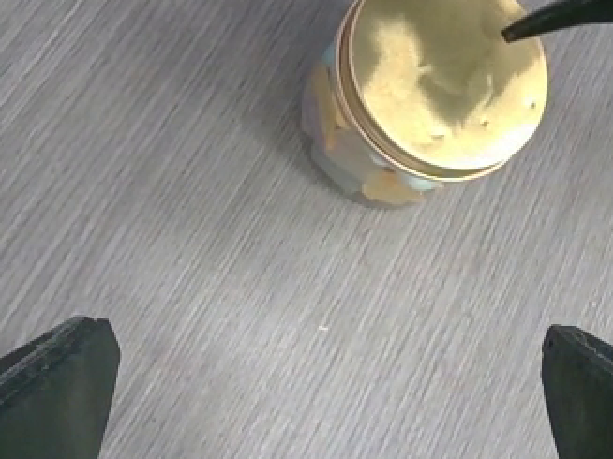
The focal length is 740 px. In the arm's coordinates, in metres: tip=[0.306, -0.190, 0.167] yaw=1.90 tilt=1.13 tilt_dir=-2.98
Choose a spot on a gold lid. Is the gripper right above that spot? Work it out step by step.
Gold lid: pixel (450, 94)
Spot straight below the gripper: (202, 375)
Gap right in the image ≈ 0.077 m
Gap up in the image ≈ 0.102 m
Image right, in the arm's axes = (cos(yaw), sin(yaw)) = (cos(1.90), sin(1.90)) = (-0.323, 0.946)
Image up, in the arm's axes = (-sin(yaw), cos(yaw)) = (-0.946, -0.323)
Move = gap right * image right + gap up * image up = 0.077 * (-0.323, 0.946) + 0.102 * (-0.946, -0.323) = (-0.121, 0.040) m
Target = tip + move = (0.306, -0.190) + (-0.121, 0.040) = (0.185, -0.150) m
Length of the move = sqrt((-0.121)^2 + 0.040^2) = 0.127 m
Lined up (within 0.02 m)? 0.127 >= 0.02, so no
